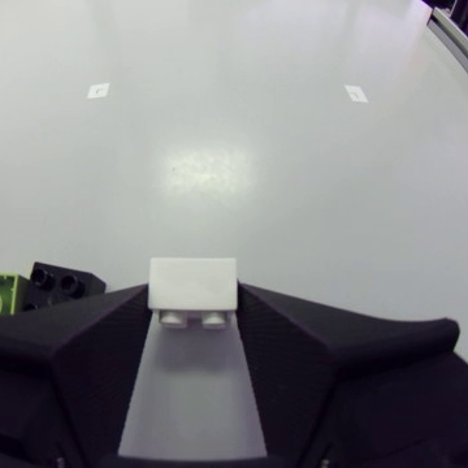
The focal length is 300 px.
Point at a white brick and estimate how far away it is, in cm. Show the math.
Pixel: (194, 278)
Edges: (193, 259), (193, 317)
Apparent span = 317 - 259 = 58 px
Real span ≈ 2.1 cm
Distance from the camera = focal length × real span / apparent span = 300 × 2.1 / 58 = 10.9 cm
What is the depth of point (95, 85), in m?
0.20
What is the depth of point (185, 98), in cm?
18.9
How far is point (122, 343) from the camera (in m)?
0.07
